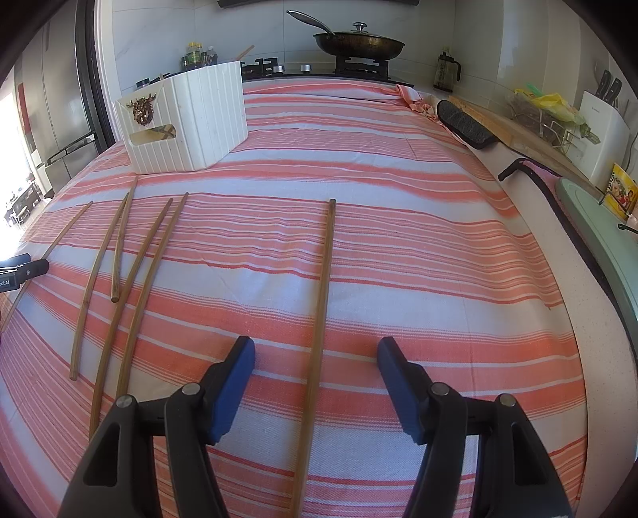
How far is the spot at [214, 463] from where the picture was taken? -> Its depth is about 0.081 m.
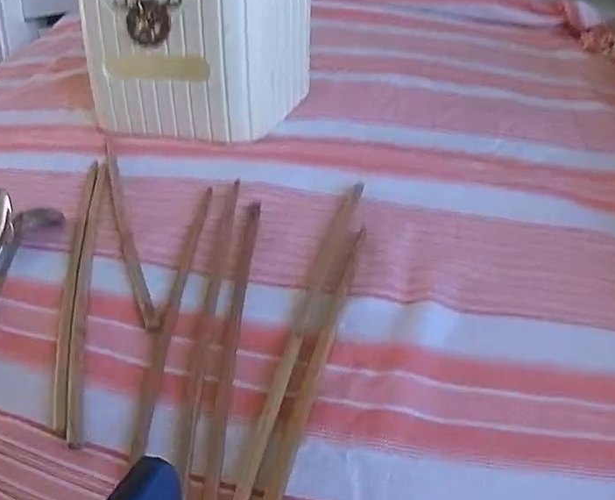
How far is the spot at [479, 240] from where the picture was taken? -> Its depth is about 0.289 m.
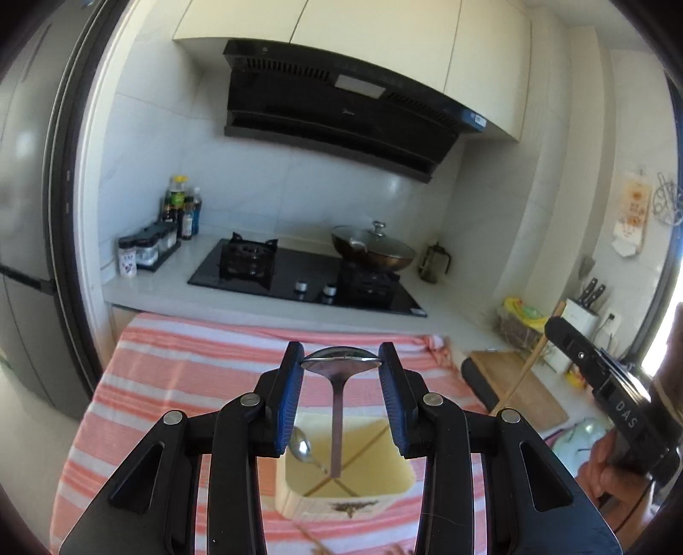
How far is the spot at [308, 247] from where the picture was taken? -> Its depth is about 1.163 m.
